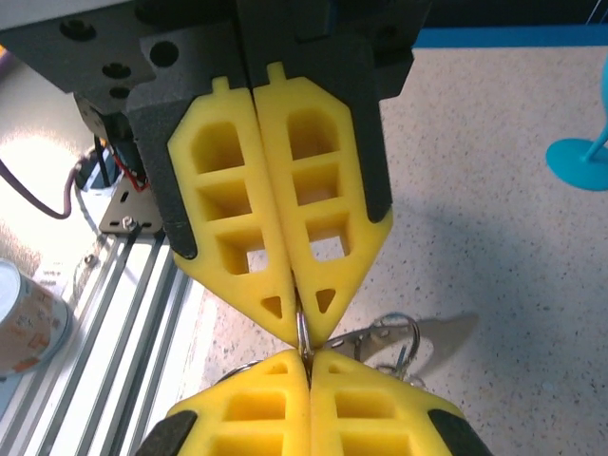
Operator: Depth-wise, how much farther is the spot at x=25, y=77 than the spot at x=552, y=364?
Robot: The gap is 28.4 cm.
Operator: Does the camera see the spot at x=143, y=148 from a shorter distance than the spot at x=488, y=302? Yes or no?
Robot: Yes
Operator: Is the spot at x=430, y=129 at less than 74 cm from the camera? Yes or no?
Robot: Yes
Operator: The spot at x=211, y=42 is less than 20 cm from camera, true? Yes or no?
Robot: Yes
